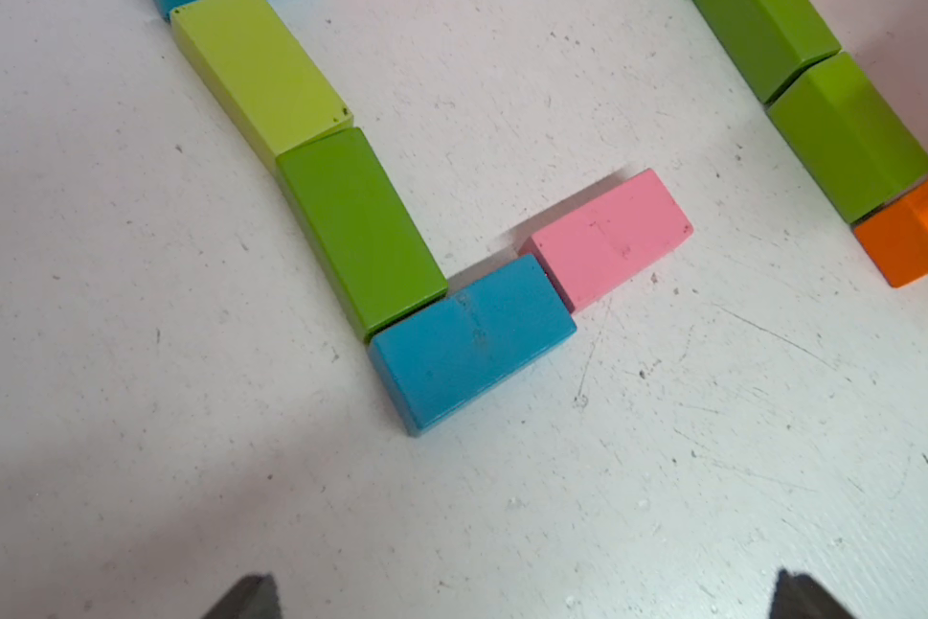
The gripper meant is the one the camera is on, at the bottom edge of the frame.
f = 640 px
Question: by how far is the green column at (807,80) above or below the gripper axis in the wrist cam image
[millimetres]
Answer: 23 up

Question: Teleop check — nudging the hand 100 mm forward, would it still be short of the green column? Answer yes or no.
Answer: yes

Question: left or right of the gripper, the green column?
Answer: right

